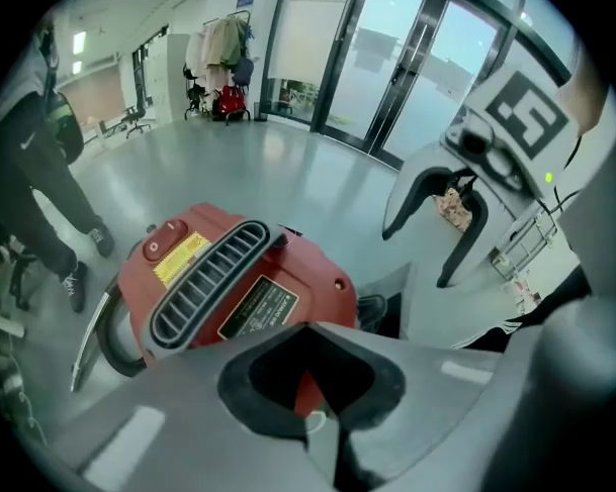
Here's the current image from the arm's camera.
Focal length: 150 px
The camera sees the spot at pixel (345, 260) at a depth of 65.3 cm.
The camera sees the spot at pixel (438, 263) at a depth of 78.4 cm.
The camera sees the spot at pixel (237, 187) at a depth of 79.5 cm.
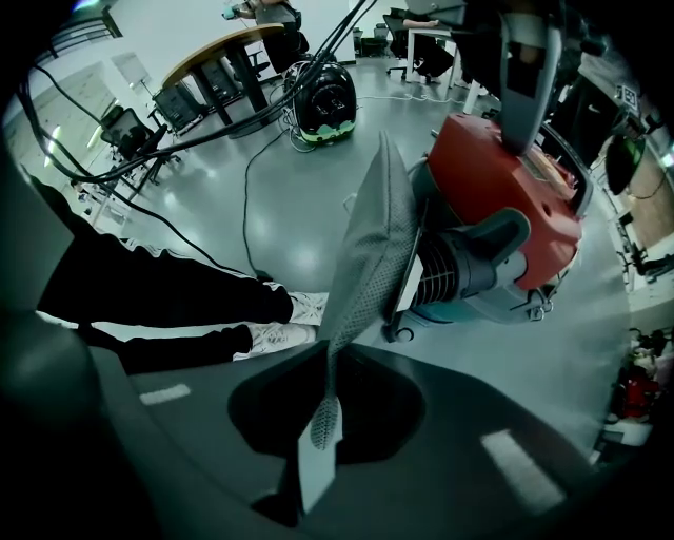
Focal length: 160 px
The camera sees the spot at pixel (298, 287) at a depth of 49.5 cm.
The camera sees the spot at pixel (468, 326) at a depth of 40.8 cm.
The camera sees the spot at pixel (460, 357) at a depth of 38.1 cm.
